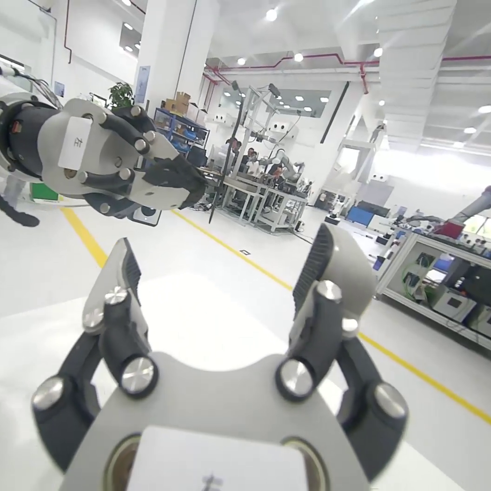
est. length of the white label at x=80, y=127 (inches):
1.5
